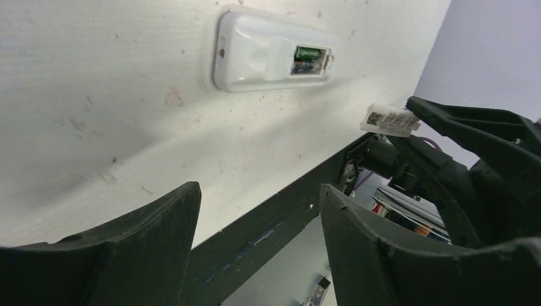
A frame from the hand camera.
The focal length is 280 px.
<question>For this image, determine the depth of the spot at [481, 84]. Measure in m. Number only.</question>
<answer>0.615</answer>
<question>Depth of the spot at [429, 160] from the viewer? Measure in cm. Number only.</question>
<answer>22.8</answer>
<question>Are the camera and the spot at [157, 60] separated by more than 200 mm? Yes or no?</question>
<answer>No</answer>
